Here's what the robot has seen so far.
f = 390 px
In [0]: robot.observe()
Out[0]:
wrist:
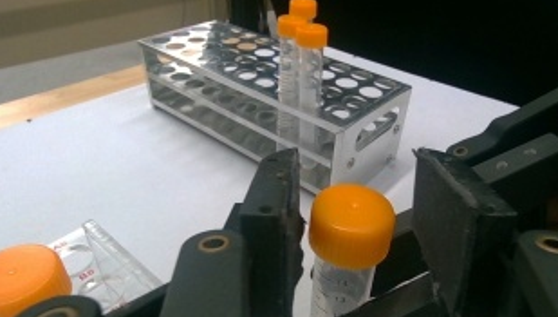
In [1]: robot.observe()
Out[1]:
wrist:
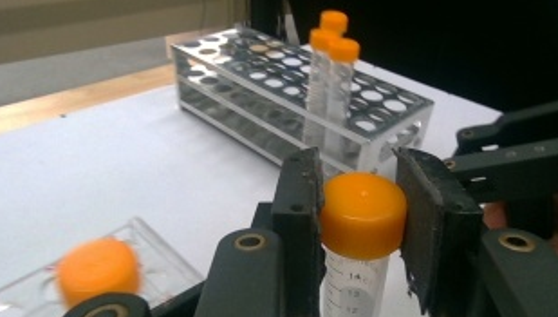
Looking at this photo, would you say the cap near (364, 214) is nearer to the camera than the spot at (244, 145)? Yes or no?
yes
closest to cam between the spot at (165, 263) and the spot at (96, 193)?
the spot at (165, 263)
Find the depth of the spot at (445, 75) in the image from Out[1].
approximately 1099 millimetres
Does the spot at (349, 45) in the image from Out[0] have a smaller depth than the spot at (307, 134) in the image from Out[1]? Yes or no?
no
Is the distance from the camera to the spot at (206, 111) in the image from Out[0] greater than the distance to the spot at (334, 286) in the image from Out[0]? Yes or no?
yes
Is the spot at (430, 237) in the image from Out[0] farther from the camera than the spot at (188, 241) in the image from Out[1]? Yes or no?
no
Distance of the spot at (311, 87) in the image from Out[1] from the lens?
approximately 308 millimetres
